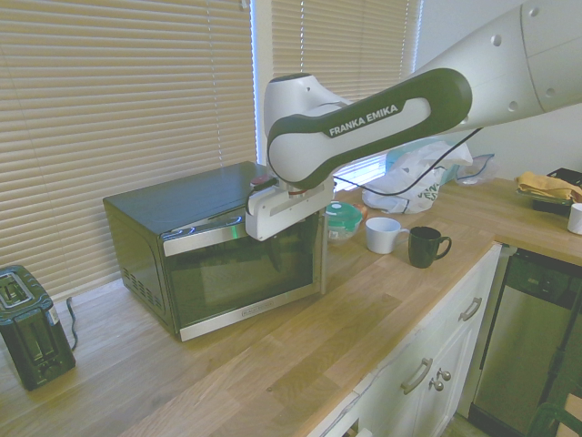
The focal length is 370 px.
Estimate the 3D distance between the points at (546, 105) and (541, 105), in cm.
0.5
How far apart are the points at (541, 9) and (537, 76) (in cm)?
5.8
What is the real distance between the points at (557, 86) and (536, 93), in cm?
1.7
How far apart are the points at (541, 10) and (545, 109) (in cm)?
9.2
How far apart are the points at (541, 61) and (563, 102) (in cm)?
5.3
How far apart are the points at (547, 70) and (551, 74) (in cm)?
0.5
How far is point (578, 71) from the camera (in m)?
0.321
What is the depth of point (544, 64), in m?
0.329
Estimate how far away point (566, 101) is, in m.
0.352
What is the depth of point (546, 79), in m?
0.335
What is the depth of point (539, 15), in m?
0.327
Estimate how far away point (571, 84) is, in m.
0.331
